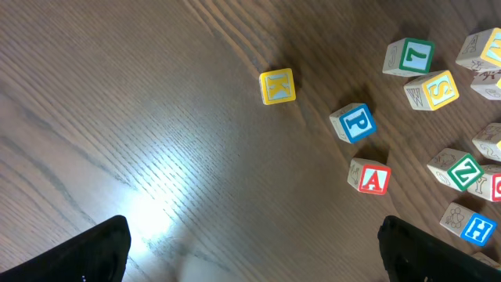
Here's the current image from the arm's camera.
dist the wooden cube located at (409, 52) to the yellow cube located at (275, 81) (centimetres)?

12.9

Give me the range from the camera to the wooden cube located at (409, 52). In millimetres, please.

237

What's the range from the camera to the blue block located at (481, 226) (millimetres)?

267

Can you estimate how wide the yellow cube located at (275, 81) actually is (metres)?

0.031

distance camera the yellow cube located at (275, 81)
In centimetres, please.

23.9

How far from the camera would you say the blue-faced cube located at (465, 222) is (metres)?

0.268

